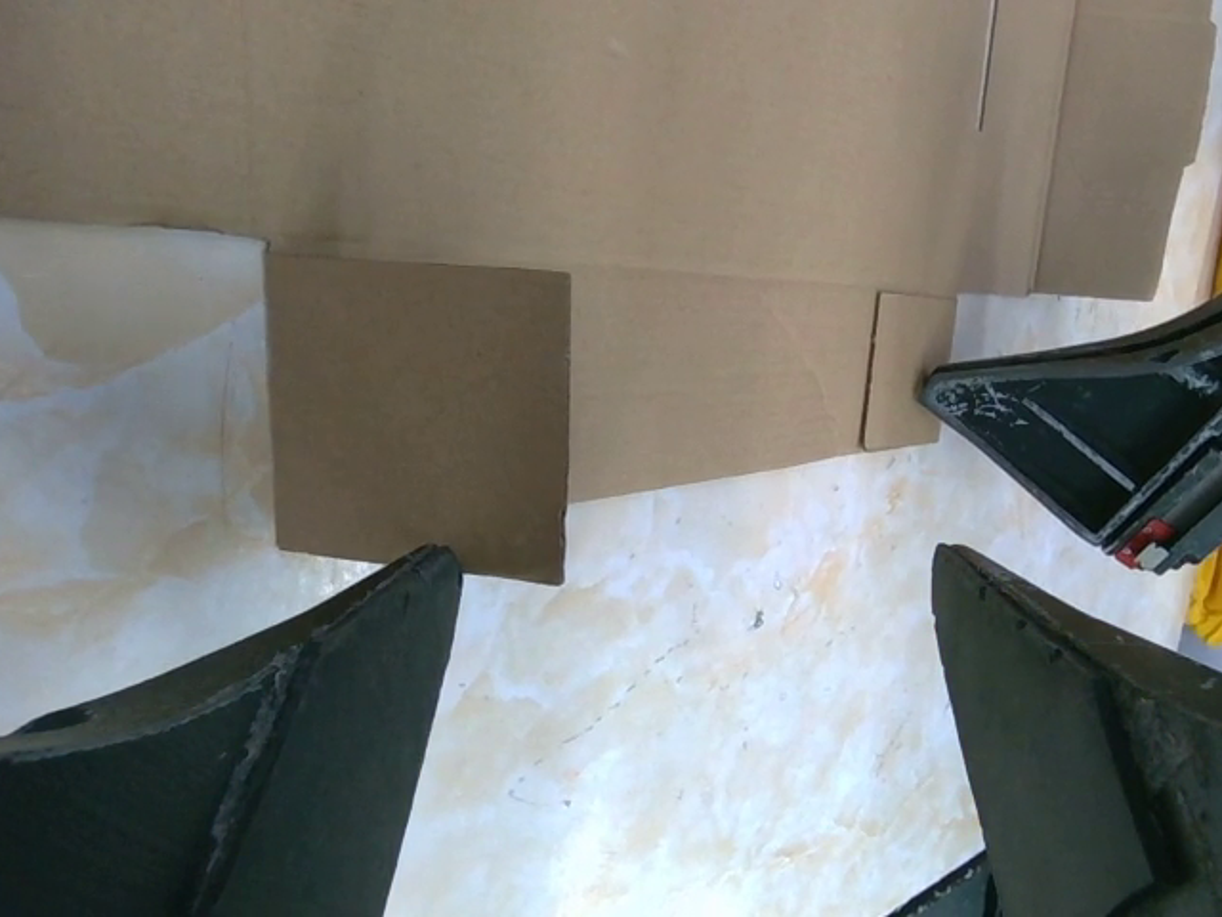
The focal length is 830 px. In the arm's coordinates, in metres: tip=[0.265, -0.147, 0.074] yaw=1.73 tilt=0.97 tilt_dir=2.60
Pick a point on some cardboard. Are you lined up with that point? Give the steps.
Cardboard: at (911, 352)
Where the gripper would land if it went straight down: (503, 502)
Error right in the image ≈ 0.175 m
Error up in the image ≈ 0.028 m
Image right, in the arm's axes = (cos(yaw), sin(yaw)) = (cos(1.73), sin(1.73)) = (-0.159, 0.987)
Image up, in the arm's axes = (-sin(yaw), cos(yaw)) = (-0.987, -0.159)
Move = error right * image right + error up * image up = 0.175 * (-0.159, 0.987) + 0.028 * (-0.987, -0.159) = (-0.055, 0.168) m
Goal = tip + move = (0.265, -0.147) + (-0.055, 0.168) = (0.210, 0.021) m
Length of the move = sqrt((-0.055)^2 + 0.168^2) = 0.177 m
Lined up (within 0.02 m)? 0.177 >= 0.02, so no
